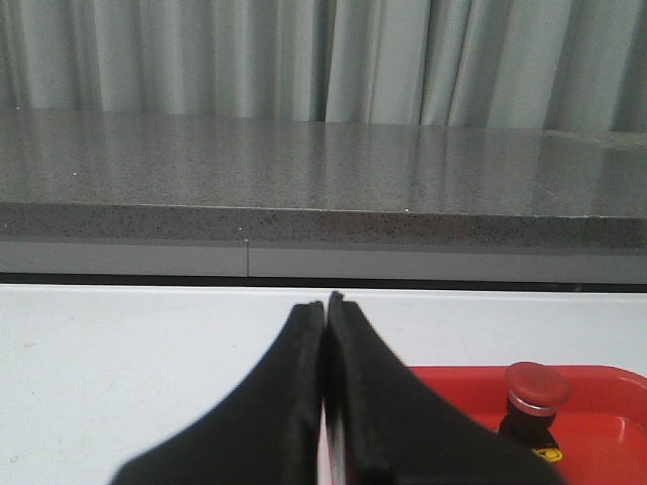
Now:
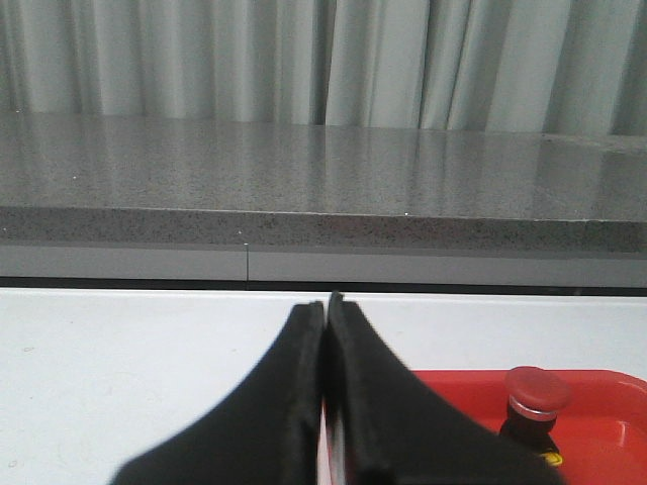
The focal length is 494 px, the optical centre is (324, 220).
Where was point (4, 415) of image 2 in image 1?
[4, 410]
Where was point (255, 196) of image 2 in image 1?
[255, 192]
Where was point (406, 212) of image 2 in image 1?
[407, 209]
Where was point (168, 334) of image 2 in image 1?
[168, 330]
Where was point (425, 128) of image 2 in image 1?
[425, 125]
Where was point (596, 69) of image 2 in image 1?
[597, 66]
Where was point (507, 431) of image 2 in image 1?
[507, 427]
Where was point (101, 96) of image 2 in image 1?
[101, 93]
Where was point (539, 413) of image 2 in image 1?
[538, 409]
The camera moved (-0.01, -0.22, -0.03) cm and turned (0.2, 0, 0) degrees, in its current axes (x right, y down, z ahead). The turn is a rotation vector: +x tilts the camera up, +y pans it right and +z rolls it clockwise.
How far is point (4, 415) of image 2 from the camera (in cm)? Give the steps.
In image 1: (4, 410)
Lens distortion: small
Without the rotation = (4, 410) rotated by (-0.2, 0, 0) degrees = (4, 412)
Disparity in y = 412 − 415 = -3 px, too small to triangulate
Depth by eye ≈ 38.4 cm
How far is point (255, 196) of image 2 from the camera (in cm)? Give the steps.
In image 1: (255, 192)
Lens distortion: small
Without the rotation = (255, 192) rotated by (-0.2, 0, 0) degrees = (255, 194)
Disparity in y = 194 − 196 = -2 px, too small to triangulate
Depth by eye ≈ 60.1 cm
